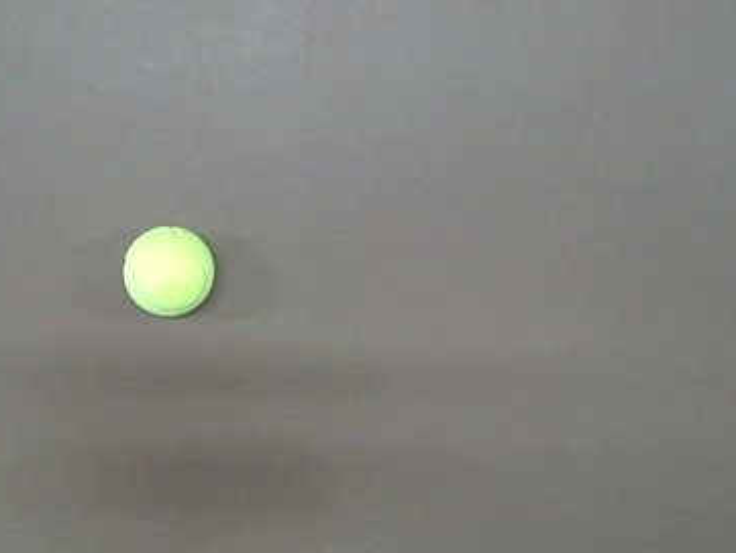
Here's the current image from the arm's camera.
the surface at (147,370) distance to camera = 61 centimeters
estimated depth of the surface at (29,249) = 59 centimeters
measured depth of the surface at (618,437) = 67 centimeters
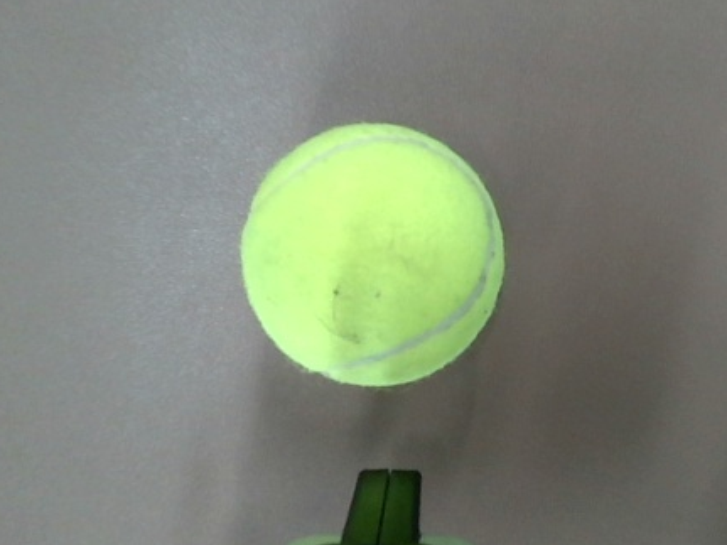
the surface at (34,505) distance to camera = 21 centimeters
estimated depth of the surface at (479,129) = 20 centimeters
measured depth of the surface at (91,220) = 20 centimeters
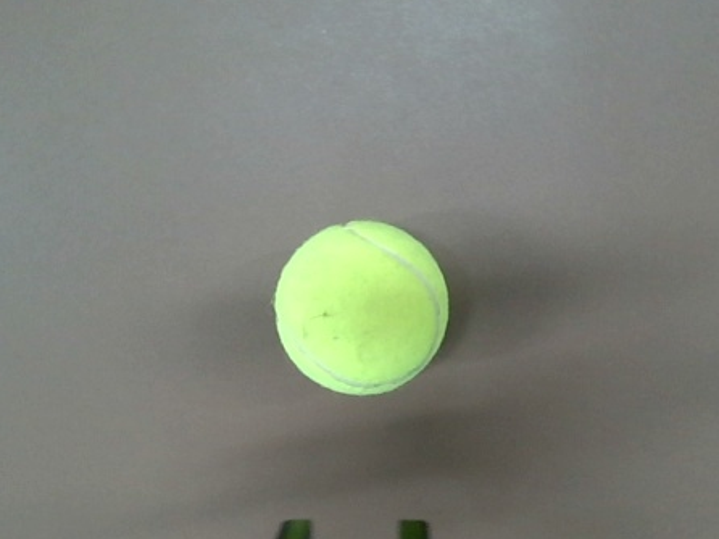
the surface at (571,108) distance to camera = 25 centimeters
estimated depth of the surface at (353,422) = 28 centimeters
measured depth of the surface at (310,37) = 25 centimeters
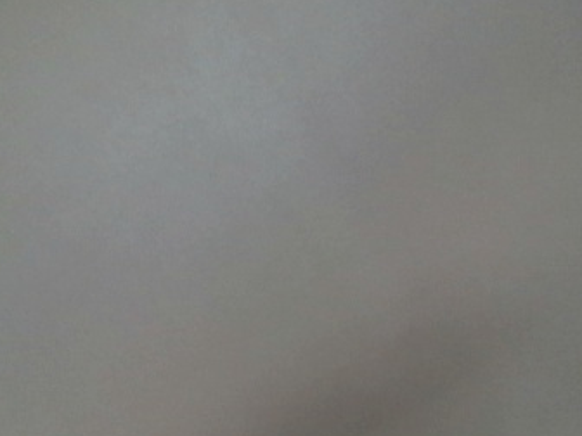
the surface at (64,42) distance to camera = 60 centimeters
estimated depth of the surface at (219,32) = 60 centimeters
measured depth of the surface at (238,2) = 60 centimeters
